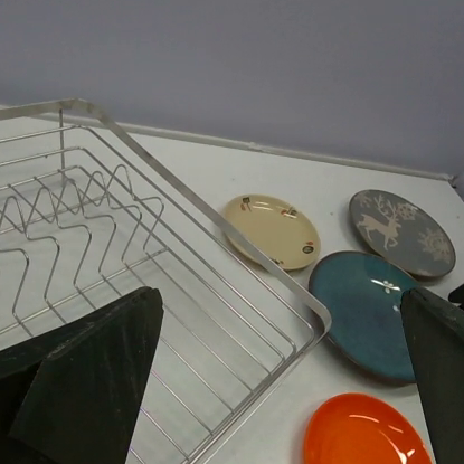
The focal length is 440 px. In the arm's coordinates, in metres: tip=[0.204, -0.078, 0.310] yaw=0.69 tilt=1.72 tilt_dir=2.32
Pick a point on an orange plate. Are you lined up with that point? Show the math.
Orange plate: at (366, 455)
Going straight down, the gripper lands: below the picture
Gap right in the picture ≈ 0.209 m
Gap up in the picture ≈ 0.092 m
Picture right, in the arm's axes = (cos(yaw), sin(yaw)) = (cos(0.69), sin(0.69)) = (0.771, 0.637)
Picture up, in the arm's axes = (-sin(yaw), cos(yaw)) = (-0.637, 0.771)
Move = gap right · picture right + gap up · picture up = 0.209 · (0.771, 0.637) + 0.092 · (-0.637, 0.771) = (0.103, 0.204) m
Goal = tip + move = (0.204, -0.078) + (0.103, 0.204) = (0.307, 0.126) m
Length of the move = √(0.103² + 0.204²) = 0.229 m
Lined up (within 0.02 m)? 0.229 ≥ 0.02, so no
